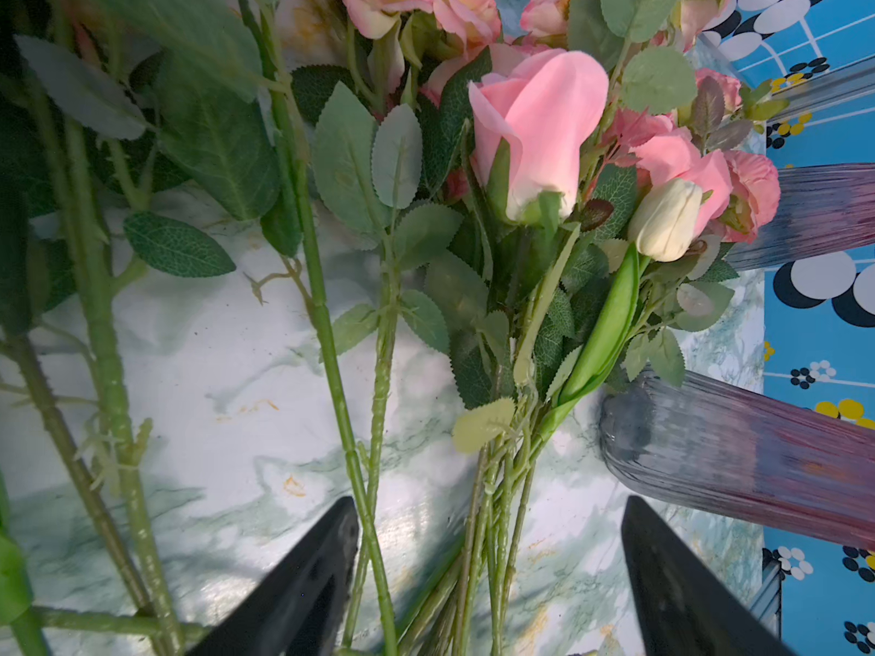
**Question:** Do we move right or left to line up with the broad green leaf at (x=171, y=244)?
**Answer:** left

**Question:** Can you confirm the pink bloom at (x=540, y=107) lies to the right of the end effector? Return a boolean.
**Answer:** true

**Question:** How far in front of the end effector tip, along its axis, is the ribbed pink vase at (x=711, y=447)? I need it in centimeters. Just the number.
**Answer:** 14.2

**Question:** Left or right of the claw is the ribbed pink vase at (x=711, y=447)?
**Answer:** right

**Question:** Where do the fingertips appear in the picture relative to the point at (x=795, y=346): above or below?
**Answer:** below

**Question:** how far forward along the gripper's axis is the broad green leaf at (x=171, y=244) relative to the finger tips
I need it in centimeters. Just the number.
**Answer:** 6.5

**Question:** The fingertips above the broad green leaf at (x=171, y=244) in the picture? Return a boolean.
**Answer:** false

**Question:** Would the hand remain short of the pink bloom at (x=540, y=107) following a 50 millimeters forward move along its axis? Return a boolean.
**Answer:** true

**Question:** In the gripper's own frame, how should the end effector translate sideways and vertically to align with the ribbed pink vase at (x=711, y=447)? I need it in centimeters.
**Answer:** right 17.3, down 12.6

